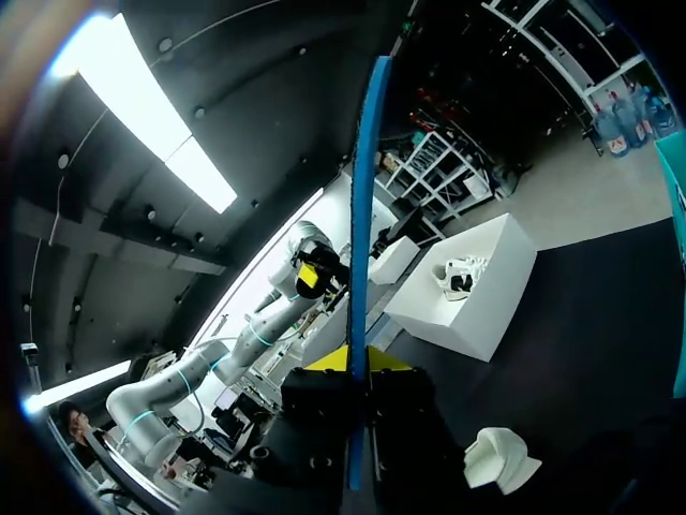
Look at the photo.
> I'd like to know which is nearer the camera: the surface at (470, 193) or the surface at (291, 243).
surface at (291, 243)
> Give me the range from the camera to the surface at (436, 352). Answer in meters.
0.55
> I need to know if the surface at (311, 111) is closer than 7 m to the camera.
Yep.
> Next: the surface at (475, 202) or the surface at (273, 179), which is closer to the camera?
surface at (475, 202)
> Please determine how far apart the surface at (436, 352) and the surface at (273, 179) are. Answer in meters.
4.72
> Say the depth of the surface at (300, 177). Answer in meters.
4.77
